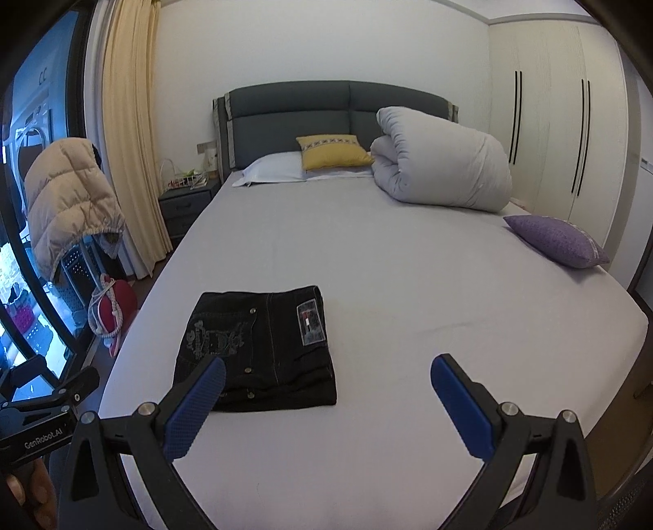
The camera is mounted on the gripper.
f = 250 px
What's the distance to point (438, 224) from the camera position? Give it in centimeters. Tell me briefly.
The depth of point (438, 224) is 82.7cm.
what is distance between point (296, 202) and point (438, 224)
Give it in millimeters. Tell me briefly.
Point (296, 202) and point (438, 224) are 581mm apart.
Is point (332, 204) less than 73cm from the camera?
no
